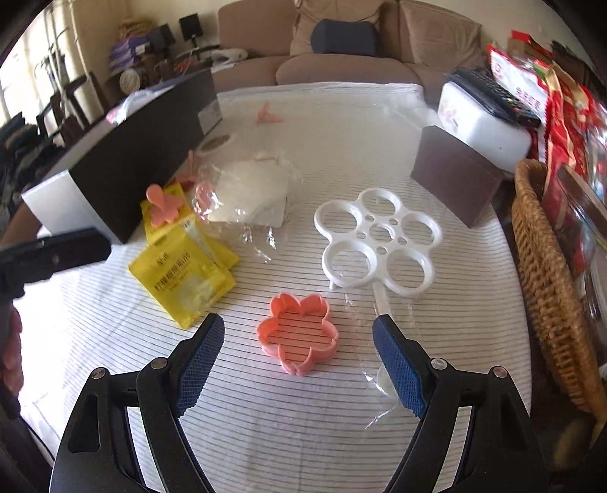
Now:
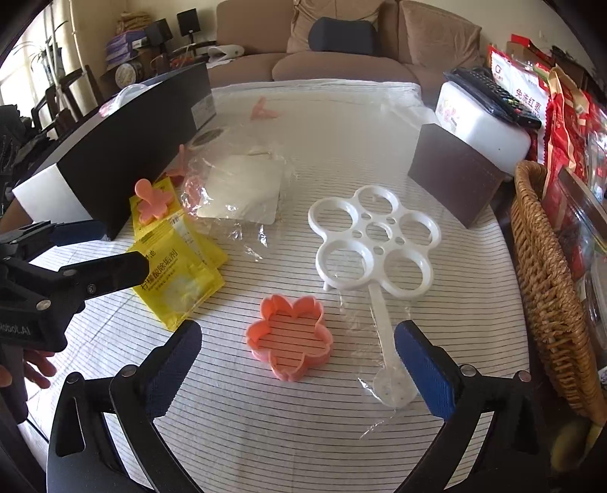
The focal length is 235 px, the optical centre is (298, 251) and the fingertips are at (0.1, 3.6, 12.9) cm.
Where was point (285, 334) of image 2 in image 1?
[293, 331]
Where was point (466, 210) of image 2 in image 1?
[467, 209]
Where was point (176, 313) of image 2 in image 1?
[190, 313]
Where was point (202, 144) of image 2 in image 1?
[211, 150]
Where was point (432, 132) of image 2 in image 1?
[433, 134]
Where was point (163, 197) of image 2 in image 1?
[174, 201]
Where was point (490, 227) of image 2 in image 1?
[492, 226]
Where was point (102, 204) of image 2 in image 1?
[113, 210]
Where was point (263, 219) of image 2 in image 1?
[272, 222]
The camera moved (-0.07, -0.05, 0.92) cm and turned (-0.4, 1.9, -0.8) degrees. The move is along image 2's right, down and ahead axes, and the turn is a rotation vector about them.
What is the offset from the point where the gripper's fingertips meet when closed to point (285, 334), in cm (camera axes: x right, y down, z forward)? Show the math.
In image 1: (293, 331)
Lens distortion: small
With the camera's turn undone = (293, 331) rotated by (0.4, -1.9, 0.8) degrees = (284, 329)
Shift in y = 329 - 334 = -5 px, too small to triangulate
Estimated depth: about 14.9 cm
Right of the camera: about -0.8 cm
Down from the camera: about 5.5 cm
Offset = (right, down, depth) - fingertips = (-0.8, 5.5, 14.9) - (0.1, 3.6, 12.9) = (-0.9, 1.9, 2.0) cm
Would closing now pinch that exact spot? no
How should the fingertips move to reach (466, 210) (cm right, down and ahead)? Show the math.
In image 1: (467, 209)
Lens distortion: too large to triangulate
Estimated depth: about 18.8 cm
Right of the camera: about 16.8 cm
Down from the camera: about -4.2 cm
Offset = (right, down, depth) - fingertips = (16.8, -4.2, 18.8) - (0.1, 3.6, 12.9) = (16.7, -7.8, 5.9) cm
Would closing now pinch that exact spot? no
